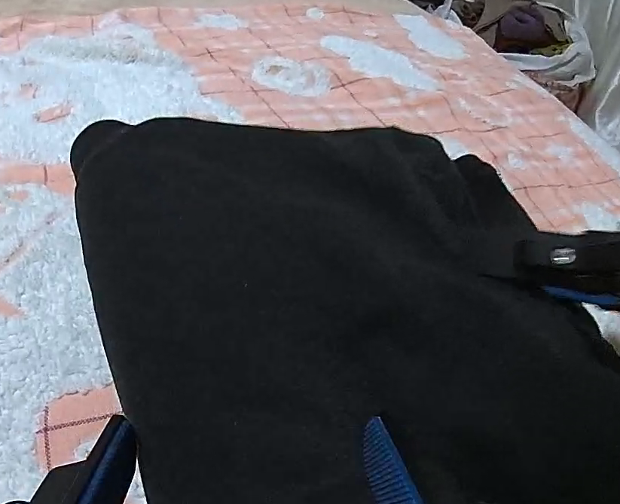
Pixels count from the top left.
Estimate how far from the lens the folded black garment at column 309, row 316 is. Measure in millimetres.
139 mm.
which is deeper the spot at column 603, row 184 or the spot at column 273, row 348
The spot at column 603, row 184.
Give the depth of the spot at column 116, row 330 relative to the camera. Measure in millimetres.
127 mm.
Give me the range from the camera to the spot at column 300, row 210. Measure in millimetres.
162 mm.
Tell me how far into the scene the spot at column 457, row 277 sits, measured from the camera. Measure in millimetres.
164 mm.
